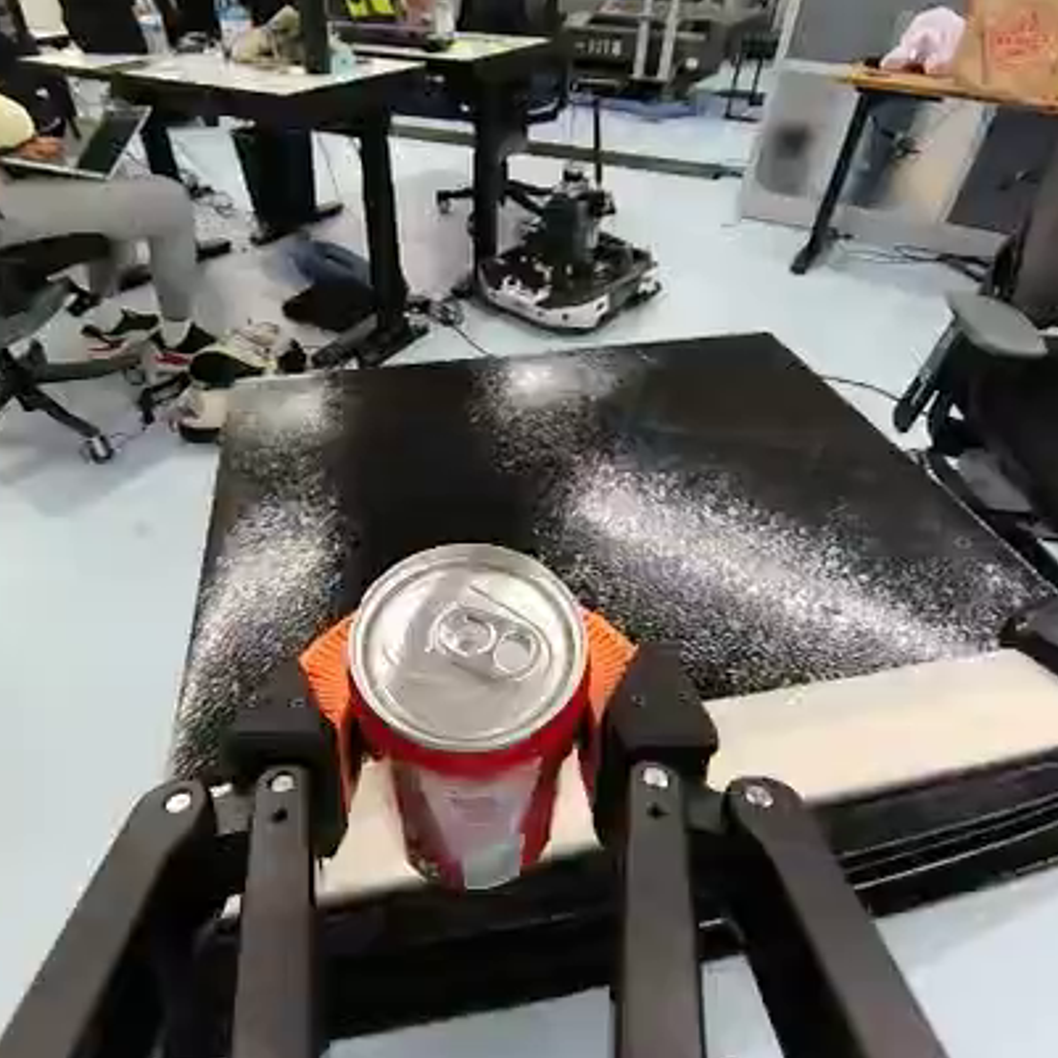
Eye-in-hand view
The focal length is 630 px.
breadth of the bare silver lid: 57mm
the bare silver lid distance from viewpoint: 152mm
